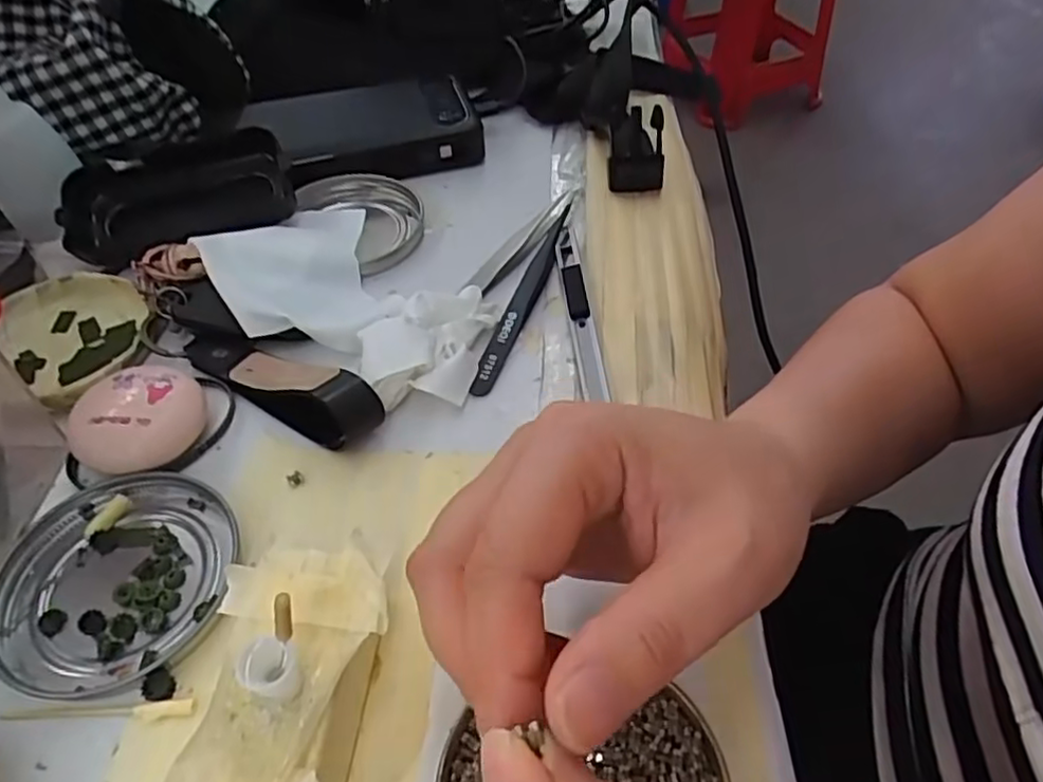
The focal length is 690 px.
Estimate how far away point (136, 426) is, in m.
0.261
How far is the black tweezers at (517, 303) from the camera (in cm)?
33.0
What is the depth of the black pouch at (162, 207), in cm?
35.6
